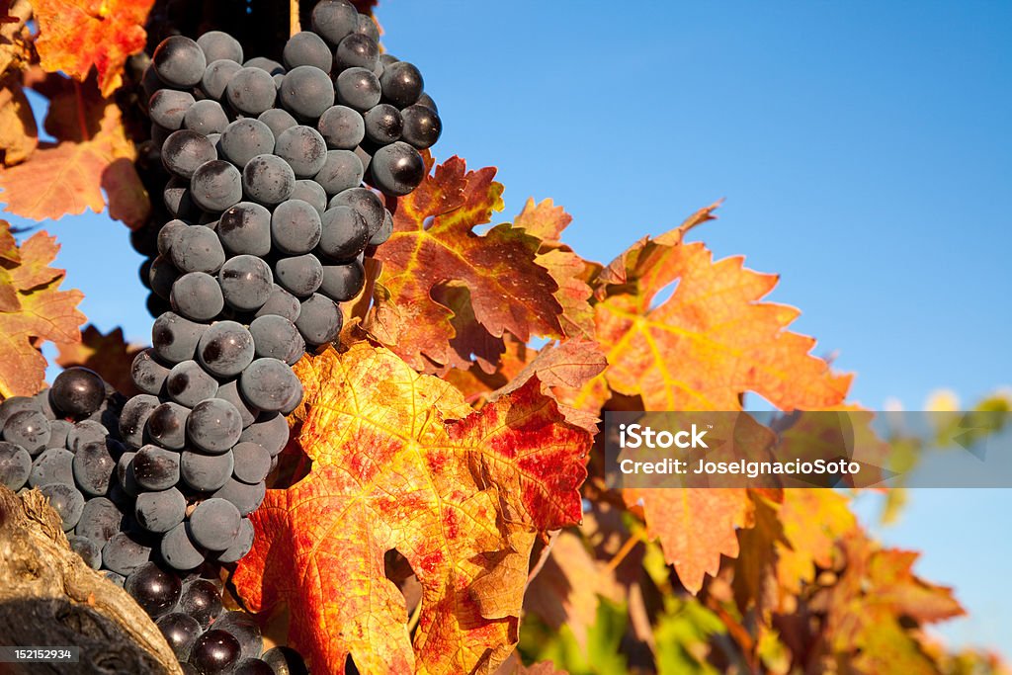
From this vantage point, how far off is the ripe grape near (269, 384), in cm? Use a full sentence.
From the viewpoint of this photo, the ripe grape near (269, 384) is 30.9 centimeters away.

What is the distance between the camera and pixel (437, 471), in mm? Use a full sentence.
Along the camera's viewing axis, pixel (437, 471) is 324 millimeters out.

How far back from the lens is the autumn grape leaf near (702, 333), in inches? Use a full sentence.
From where the picture was taken, the autumn grape leaf near (702, 333) is about 16.3 inches away.

